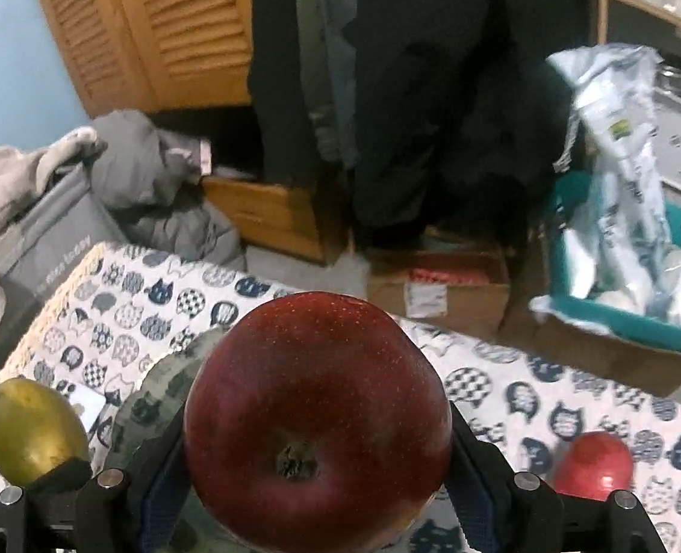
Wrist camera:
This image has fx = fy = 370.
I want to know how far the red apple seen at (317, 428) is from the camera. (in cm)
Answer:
7.1 cm.
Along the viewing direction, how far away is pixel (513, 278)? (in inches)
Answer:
It's about 25.3 in away.
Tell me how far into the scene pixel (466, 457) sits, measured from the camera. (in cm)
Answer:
About 8.1 cm from the camera.
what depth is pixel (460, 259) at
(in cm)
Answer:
72.0 cm.
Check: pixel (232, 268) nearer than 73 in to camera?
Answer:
yes
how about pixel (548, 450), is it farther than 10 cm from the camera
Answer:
yes
